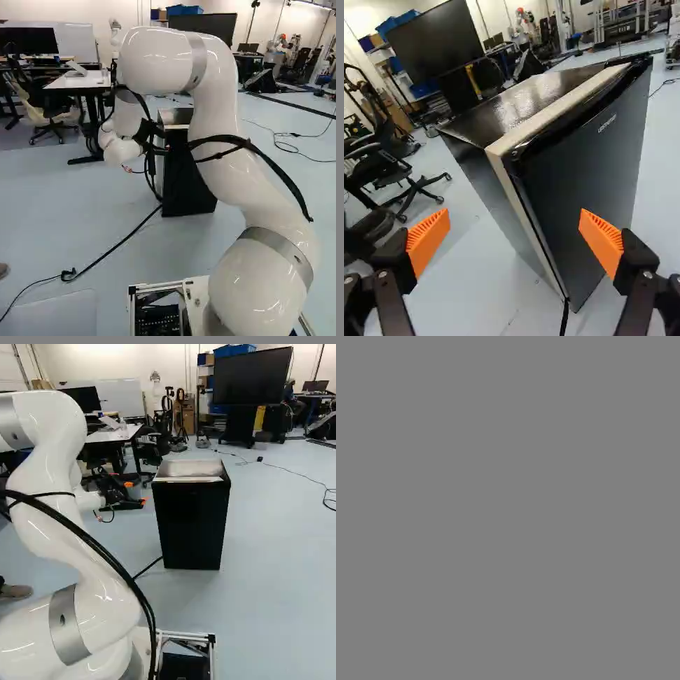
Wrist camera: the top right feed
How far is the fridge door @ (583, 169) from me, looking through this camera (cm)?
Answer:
34.0 cm
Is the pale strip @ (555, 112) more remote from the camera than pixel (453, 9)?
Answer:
no
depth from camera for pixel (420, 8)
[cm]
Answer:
422.1 cm
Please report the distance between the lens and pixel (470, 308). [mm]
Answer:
755 mm
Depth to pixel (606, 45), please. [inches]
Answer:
210.3 in
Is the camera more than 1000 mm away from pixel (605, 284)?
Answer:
no
